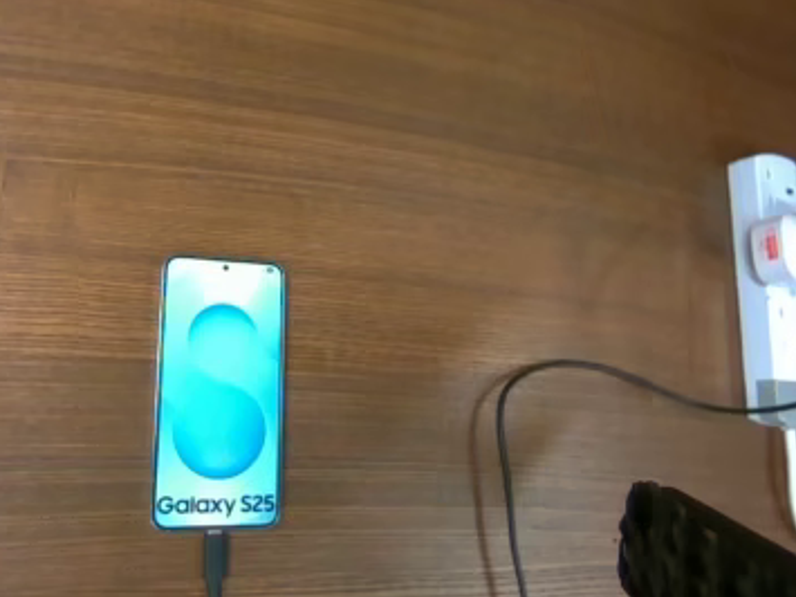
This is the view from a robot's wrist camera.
Operator: If a robot asked for the leftmost of the phone and the socket picked the phone, did it make a mistake?
Robot: no
Operator: Which side of the image is free of the phone, left or right?
Robot: right
